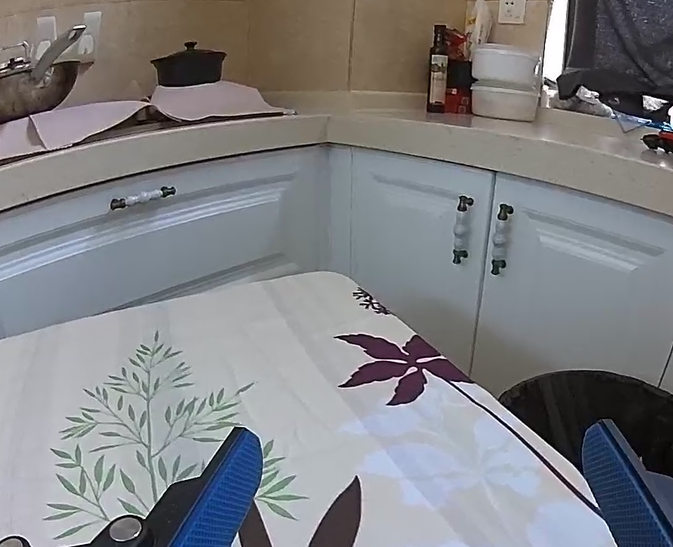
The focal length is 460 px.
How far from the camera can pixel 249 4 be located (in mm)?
1248

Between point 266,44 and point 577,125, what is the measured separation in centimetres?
88.9

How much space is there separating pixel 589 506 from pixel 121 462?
32.4 cm

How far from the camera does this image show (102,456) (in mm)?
294

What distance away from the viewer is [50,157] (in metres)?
0.586

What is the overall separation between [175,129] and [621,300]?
750mm

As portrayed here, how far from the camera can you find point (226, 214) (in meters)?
0.850

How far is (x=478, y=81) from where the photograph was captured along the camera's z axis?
3.504ft

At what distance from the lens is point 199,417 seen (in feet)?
1.116

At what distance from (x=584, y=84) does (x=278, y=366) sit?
0.992 m

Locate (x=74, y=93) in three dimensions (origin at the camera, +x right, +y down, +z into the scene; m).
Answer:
(-0.711, -0.478, 1.018)

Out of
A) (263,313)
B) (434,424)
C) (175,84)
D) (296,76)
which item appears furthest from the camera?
(296,76)

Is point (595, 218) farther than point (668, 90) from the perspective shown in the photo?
No

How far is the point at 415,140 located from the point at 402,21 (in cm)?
50.0

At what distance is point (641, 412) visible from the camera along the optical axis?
0.448 metres

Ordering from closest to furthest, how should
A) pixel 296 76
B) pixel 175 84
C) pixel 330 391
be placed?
pixel 330 391 < pixel 175 84 < pixel 296 76

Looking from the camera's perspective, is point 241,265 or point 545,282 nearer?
point 545,282

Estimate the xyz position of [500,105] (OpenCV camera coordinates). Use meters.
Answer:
(0.390, -0.423, 1.041)

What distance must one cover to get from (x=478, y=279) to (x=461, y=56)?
0.667 metres

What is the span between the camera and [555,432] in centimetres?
46.5

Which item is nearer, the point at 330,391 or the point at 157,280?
the point at 330,391

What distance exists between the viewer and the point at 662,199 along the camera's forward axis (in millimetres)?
472

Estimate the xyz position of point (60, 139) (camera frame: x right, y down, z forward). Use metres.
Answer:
(-0.461, -0.222, 0.639)
